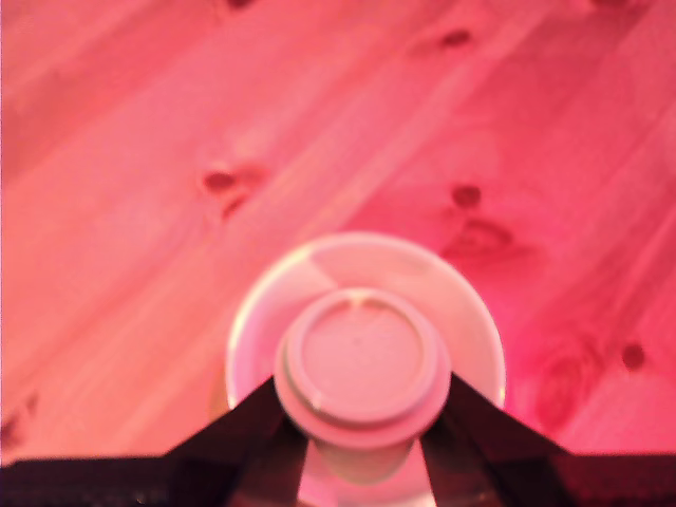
Looking at the cup seen at column 465, row 306 and point column 189, row 63, the one further back is point column 189, row 63.
In camera coordinates, point column 600, row 267 has a depth of 24 cm.
The distance between the camera and the capsule seen at column 359, row 363 comes out to 9 cm.
